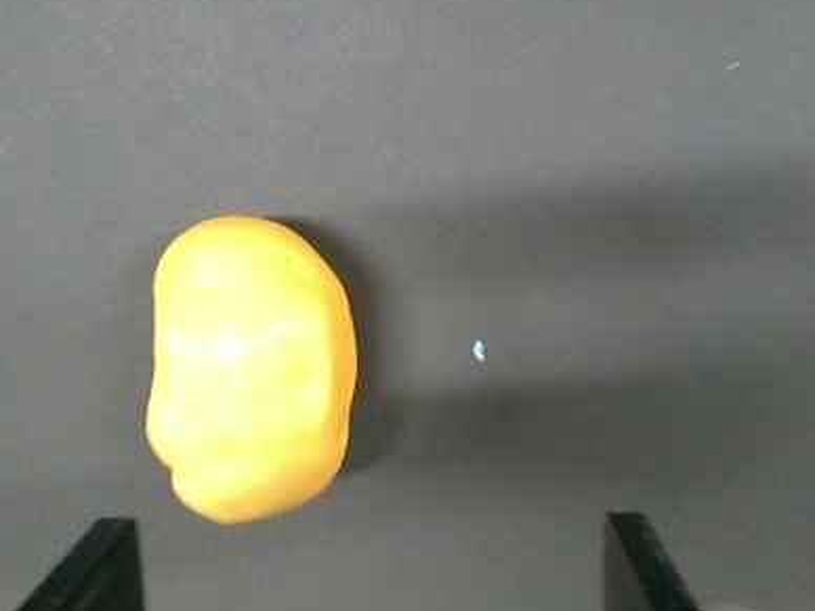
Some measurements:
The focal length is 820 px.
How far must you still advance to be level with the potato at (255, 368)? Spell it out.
seven centimetres
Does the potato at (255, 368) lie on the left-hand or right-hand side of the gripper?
left
